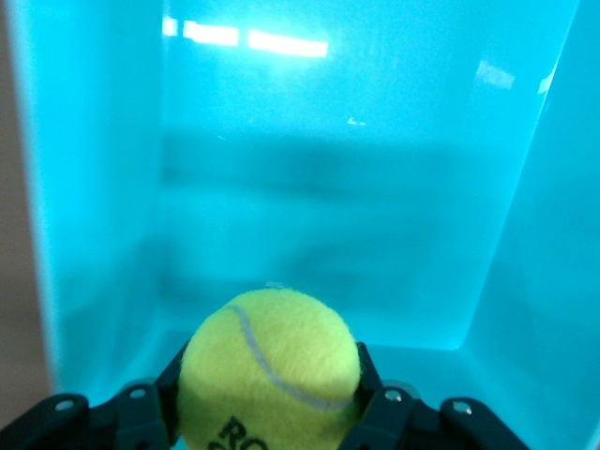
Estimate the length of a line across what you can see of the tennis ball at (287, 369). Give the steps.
Physical span ~ 6.0 cm
Endpoints: (181, 369), (359, 369)
Span in pixels = 359 - 181 = 178 px
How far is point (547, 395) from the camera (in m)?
0.202
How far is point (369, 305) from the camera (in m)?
0.256
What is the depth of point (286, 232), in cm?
23.3
